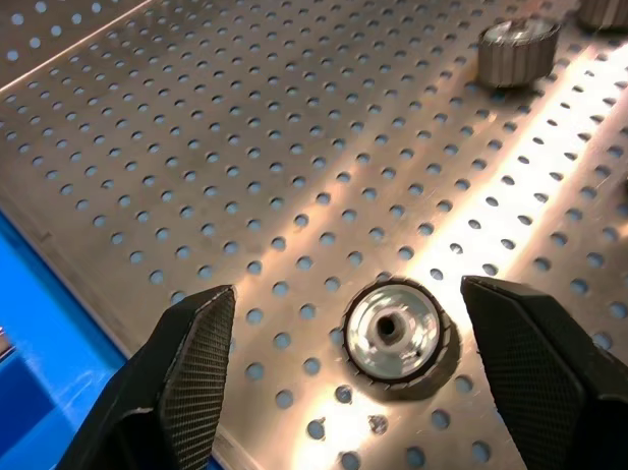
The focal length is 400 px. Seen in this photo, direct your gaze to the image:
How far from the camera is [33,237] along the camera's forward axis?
18.9 cm

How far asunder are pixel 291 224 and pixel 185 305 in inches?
3.92

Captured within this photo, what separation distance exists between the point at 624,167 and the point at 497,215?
63 mm

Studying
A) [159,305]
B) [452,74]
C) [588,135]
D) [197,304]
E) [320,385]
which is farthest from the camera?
[452,74]

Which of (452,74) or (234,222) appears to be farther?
(452,74)

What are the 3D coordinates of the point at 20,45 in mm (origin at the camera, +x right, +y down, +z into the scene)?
(-185, -120, 248)

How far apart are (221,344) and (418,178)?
13.1cm

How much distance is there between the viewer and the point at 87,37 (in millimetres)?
268

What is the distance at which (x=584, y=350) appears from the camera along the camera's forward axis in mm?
66

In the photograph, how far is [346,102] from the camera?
21.8 centimetres

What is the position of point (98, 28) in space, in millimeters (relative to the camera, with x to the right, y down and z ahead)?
(-148, -142, 270)

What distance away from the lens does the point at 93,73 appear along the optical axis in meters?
0.249

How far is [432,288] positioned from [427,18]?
0.597ft

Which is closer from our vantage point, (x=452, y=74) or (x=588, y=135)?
(x=588, y=135)

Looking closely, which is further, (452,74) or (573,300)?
(452,74)

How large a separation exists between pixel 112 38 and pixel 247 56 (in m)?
0.101

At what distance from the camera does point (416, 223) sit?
0.176 metres

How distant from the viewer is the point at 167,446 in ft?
0.203

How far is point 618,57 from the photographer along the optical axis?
0.214 m

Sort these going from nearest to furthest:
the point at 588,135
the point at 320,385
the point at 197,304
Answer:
the point at 197,304
the point at 320,385
the point at 588,135

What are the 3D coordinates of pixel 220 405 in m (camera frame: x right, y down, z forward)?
(-0.020, 0.037, 0.085)

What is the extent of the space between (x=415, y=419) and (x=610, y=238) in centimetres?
10.8

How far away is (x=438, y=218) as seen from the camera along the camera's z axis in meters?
0.177
